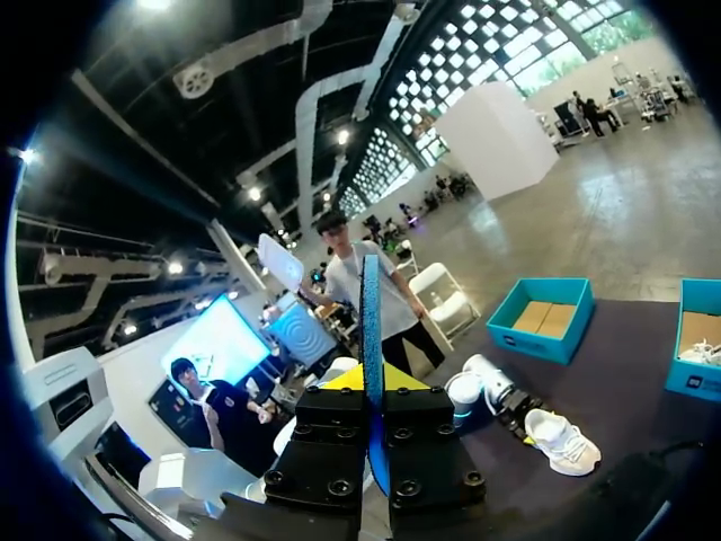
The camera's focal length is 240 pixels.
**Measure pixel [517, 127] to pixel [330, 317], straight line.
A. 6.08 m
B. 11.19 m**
A

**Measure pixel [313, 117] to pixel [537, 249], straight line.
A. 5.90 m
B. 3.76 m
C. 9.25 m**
A

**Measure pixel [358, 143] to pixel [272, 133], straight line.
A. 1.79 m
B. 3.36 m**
B

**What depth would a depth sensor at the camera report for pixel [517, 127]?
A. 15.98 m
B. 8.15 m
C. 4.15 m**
C

